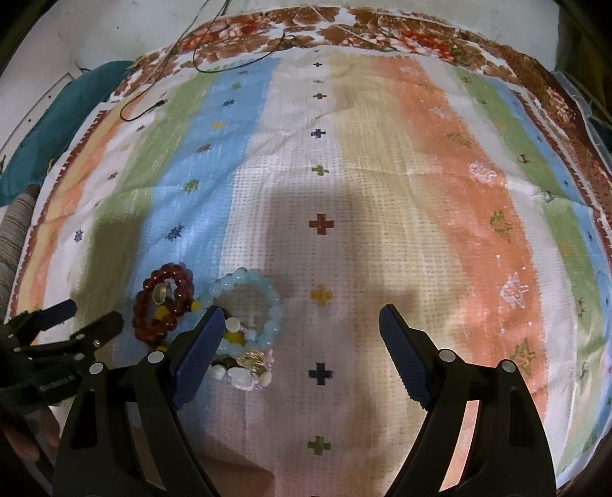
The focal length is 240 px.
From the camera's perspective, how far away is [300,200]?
0.663ft

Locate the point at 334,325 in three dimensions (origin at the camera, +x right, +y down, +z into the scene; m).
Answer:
(0.020, 0.053, 0.158)

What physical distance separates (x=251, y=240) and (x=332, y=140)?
13.7 cm

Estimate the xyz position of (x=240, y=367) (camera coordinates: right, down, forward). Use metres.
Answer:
(-0.047, 0.084, 0.150)

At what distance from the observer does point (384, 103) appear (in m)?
0.26

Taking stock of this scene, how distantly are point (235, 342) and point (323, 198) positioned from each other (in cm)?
13.7

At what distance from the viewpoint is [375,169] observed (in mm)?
211

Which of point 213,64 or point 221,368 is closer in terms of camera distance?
point 221,368

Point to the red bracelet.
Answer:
(161, 302)

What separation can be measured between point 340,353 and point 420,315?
0.07 metres

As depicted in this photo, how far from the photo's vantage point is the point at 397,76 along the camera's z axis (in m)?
0.31

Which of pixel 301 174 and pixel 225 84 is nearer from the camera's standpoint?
pixel 301 174

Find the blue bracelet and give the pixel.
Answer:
(264, 302)

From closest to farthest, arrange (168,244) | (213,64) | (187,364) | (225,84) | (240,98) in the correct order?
1. (187,364)
2. (168,244)
3. (240,98)
4. (225,84)
5. (213,64)

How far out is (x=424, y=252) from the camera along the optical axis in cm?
17.4

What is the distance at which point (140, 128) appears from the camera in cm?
31.1

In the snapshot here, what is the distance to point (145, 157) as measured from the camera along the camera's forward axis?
0.27 m

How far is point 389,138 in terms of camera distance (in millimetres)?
229

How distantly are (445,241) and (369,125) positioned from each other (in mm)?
158
